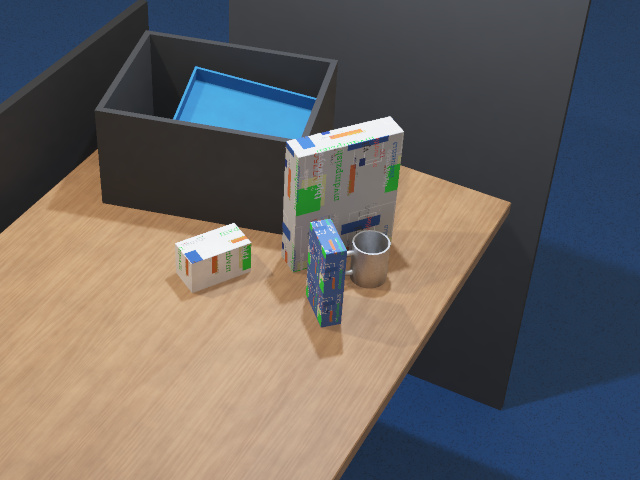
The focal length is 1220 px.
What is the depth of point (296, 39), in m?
2.847
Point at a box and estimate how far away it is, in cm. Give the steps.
Location: (326, 272)
Edges: (323, 326), (329, 219)
Size in the image = sqrt((329 - 323)**2 + (326 - 219)**2) = 107 px
Actual size ~ 19.3 cm
Distance = focal length * actual size / size in the image = 1220 * 19.3 / 107 = 220.1 cm
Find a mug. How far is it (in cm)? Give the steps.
Location: (369, 259)
Edges: (364, 287), (370, 230)
Size in the image = sqrt((370 - 364)**2 + (287 - 230)**2) = 57 px
Actual size ~ 10.7 cm
Distance = focal length * actual size / size in the image = 1220 * 10.7 / 57 = 229.0 cm
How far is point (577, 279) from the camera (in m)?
3.658
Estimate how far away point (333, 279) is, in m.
2.093
